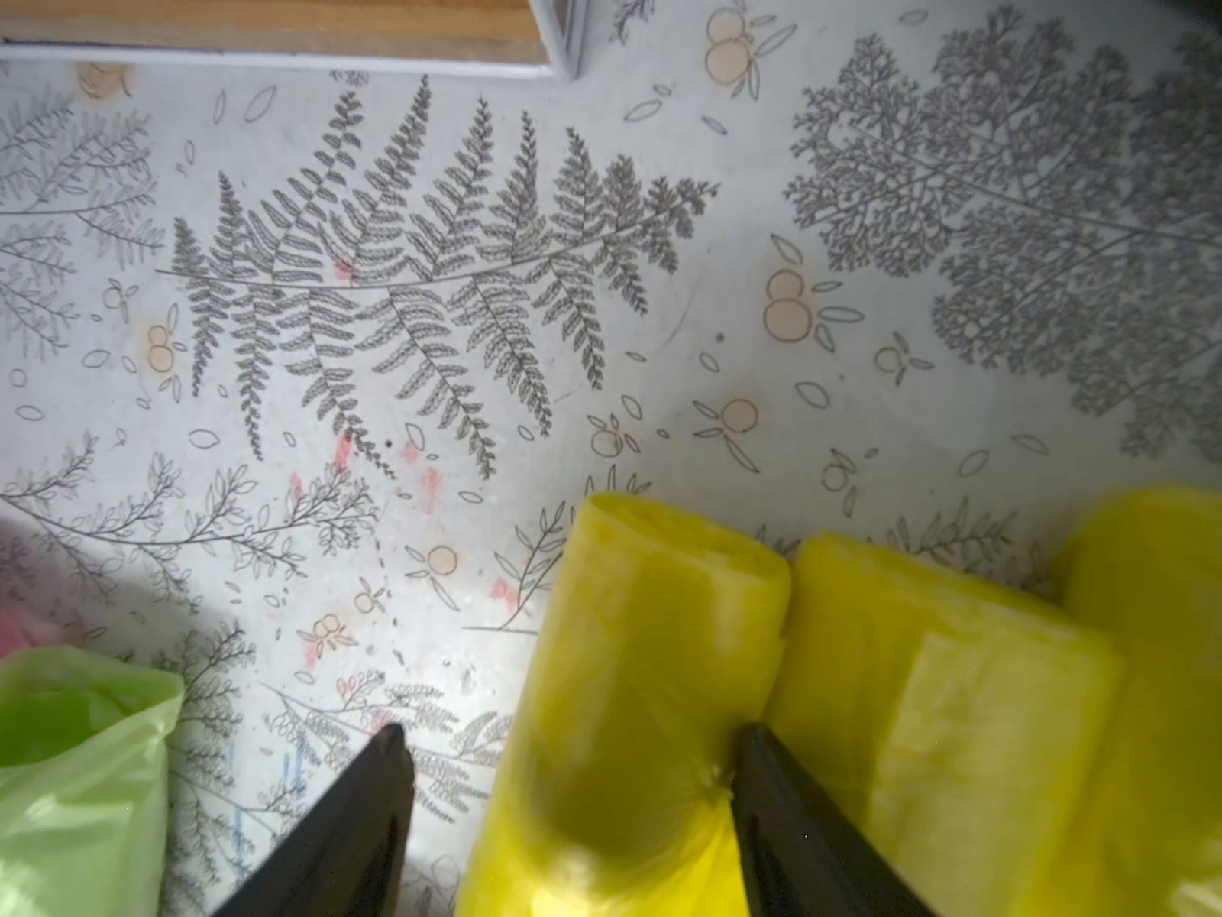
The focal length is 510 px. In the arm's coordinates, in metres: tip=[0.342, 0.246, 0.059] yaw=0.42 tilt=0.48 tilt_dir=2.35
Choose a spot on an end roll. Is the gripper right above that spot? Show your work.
End roll: at (641, 636)
Spot straight below the gripper: (576, 751)
Offset right in the image ≈ 0.011 m
Offset up in the image ≈ 0.022 m
Image right, in the arm's axes = (cos(yaw), sin(yaw)) = (cos(0.42), sin(0.42)) = (0.913, 0.408)
Image up, in the arm's axes = (-sin(yaw), cos(yaw)) = (-0.408, 0.913)
Move = offset right × image right + offset up × image up = 0.011 × (0.913, 0.408) + 0.022 × (-0.408, 0.913) = (0.001, 0.025) m
Target = tip + move = (0.342, 0.246) + (0.001, 0.025) = (0.343, 0.271) m
Length of the move = √(0.001² + 0.025²) = 0.025 m
Lined up (within 0.02 m)? 0.025 ≥ 0.02, so no
